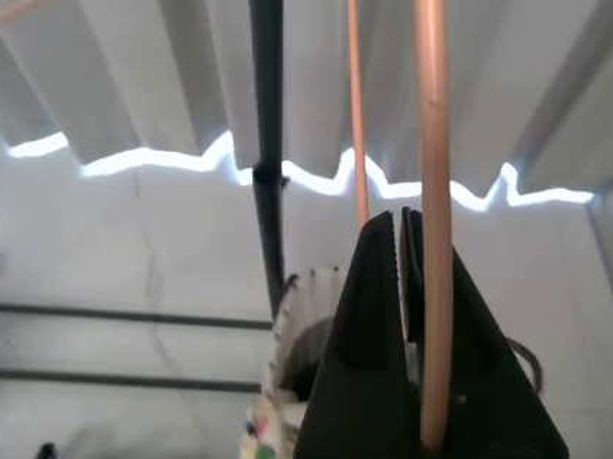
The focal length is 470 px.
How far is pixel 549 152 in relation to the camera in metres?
1.129

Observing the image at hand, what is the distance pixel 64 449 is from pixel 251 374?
38.7cm

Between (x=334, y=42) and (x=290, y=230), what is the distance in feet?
1.614

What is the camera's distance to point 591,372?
42.12 inches

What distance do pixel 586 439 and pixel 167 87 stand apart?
1228mm

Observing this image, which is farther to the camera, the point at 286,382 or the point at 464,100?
the point at 464,100

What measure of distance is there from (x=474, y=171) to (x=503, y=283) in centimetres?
30.2

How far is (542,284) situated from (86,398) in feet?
3.638

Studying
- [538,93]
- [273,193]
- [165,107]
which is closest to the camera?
[273,193]

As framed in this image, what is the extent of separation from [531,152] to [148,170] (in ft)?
3.249

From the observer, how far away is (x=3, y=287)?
3.687 ft

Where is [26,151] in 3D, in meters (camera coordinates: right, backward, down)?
(-0.704, -1.269, -0.198)

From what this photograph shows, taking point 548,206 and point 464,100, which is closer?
point 464,100

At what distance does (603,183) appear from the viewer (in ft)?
4.022

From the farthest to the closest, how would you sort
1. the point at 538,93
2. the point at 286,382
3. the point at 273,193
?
the point at 538,93
the point at 286,382
the point at 273,193

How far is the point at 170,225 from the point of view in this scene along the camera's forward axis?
47.53 inches

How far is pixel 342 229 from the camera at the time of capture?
1225 mm

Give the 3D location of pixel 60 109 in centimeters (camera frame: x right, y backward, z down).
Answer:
(-54.9, -111.8, -27.0)

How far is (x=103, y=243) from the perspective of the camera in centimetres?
117.9

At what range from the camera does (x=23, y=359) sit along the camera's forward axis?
1.055 meters

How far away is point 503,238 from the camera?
4.039ft

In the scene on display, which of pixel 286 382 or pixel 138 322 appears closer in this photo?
pixel 286 382

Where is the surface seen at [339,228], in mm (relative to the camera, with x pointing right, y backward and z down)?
(89, -1228, -4)
